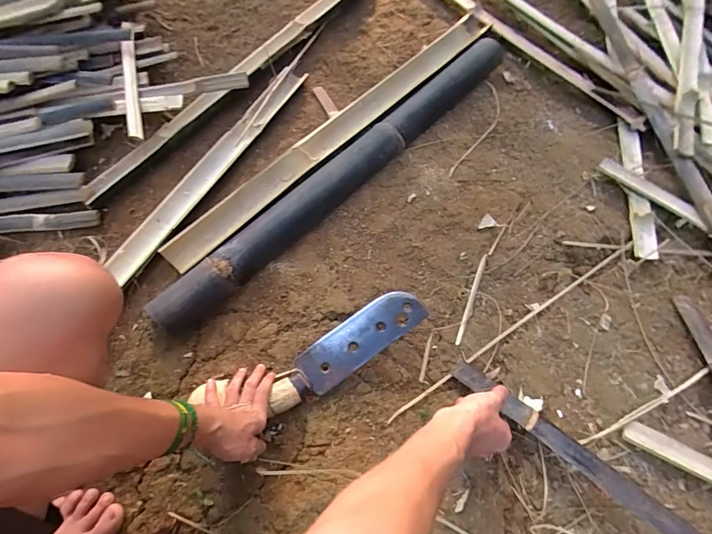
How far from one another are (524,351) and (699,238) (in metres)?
0.430

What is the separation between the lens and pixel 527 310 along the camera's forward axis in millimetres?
686

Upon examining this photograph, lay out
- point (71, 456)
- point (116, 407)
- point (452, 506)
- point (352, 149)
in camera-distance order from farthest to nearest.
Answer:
point (352, 149) > point (452, 506) > point (116, 407) > point (71, 456)

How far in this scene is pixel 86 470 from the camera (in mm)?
314

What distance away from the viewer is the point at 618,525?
0.553m

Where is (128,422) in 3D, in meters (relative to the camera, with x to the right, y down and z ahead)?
(-0.197, 0.135, 0.349)

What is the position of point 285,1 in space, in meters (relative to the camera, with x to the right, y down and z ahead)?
(-0.175, -0.659, 1.001)

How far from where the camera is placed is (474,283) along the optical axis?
0.698m

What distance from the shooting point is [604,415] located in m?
0.607

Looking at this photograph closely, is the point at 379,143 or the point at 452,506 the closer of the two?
the point at 452,506

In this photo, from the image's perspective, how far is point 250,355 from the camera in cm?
64.6

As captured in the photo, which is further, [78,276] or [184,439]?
[184,439]

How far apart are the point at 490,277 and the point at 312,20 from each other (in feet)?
2.372

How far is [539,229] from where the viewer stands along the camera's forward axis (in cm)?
74.5

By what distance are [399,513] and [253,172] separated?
64.9 cm

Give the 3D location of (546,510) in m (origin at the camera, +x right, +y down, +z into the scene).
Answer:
(0.262, 0.334, 0.554)

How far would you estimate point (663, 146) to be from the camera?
0.765 metres

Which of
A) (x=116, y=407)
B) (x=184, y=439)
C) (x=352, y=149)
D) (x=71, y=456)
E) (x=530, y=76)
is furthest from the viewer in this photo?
(x=530, y=76)

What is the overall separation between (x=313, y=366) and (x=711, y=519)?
59.0cm

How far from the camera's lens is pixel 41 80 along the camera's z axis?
77.4cm

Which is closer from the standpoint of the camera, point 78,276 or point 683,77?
point 78,276

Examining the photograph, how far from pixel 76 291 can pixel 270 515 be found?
0.396m

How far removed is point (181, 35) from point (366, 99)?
495mm
